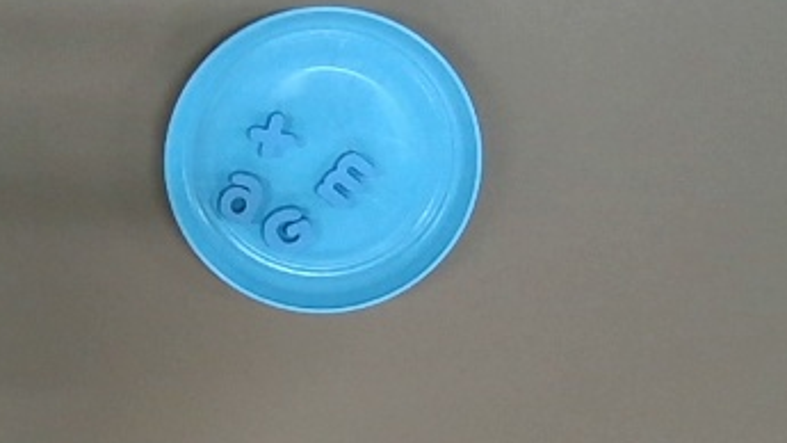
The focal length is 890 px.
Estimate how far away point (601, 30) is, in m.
0.555
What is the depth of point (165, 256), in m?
0.586
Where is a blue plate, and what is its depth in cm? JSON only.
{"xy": [325, 133], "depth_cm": 56.0}
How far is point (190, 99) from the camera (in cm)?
53.6
